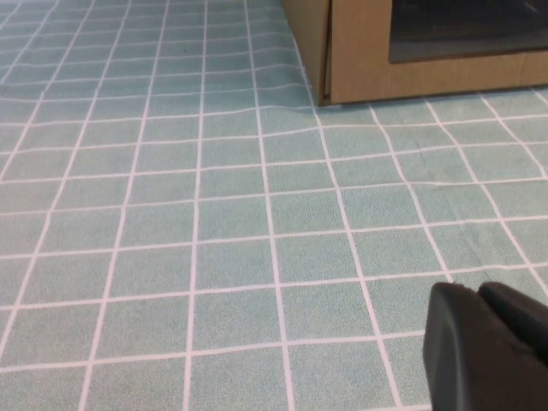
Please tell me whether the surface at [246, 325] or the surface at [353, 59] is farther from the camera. the surface at [353, 59]
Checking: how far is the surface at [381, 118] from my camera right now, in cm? 41.8 cm
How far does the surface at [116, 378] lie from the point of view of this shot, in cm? 24.5 cm
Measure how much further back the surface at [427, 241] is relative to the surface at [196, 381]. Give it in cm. 6.7 cm
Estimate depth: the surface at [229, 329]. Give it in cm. 26.4 cm
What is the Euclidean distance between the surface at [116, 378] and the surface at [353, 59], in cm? 28.8 cm
